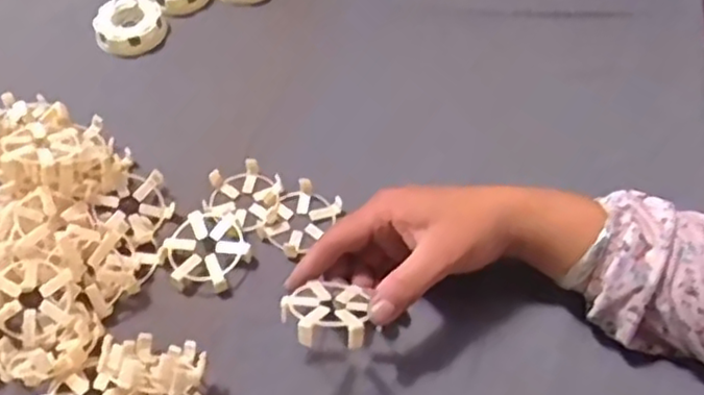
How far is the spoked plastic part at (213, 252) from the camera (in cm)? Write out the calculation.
Endpoints: (164, 252), (252, 252)
True size ~ 6.5 cm
Apparent size = 252 - 164 = 88 px
Focal length ~ 710 px
Depth = focal length * true size / apparent size = 710 * 6.5 / 88 = 52.4 cm
